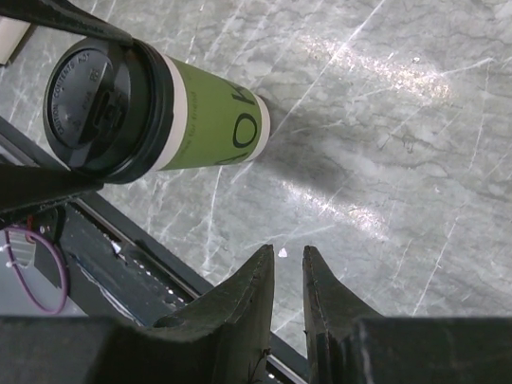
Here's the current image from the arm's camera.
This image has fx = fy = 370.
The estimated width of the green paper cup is 7 centimetres.
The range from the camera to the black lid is 21 centimetres.
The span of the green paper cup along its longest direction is 15 centimetres.
